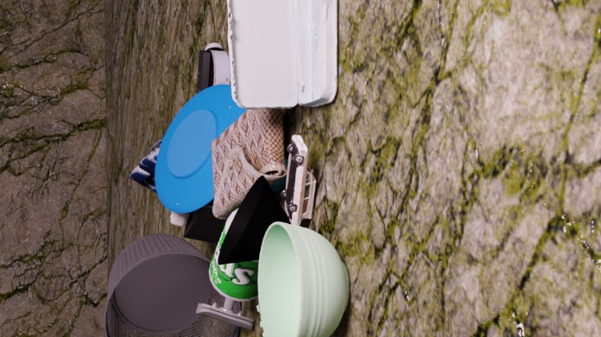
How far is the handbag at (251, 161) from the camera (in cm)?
110.1
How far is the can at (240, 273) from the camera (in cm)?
110.5
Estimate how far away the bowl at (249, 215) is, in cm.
98.6
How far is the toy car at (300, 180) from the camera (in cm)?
96.8
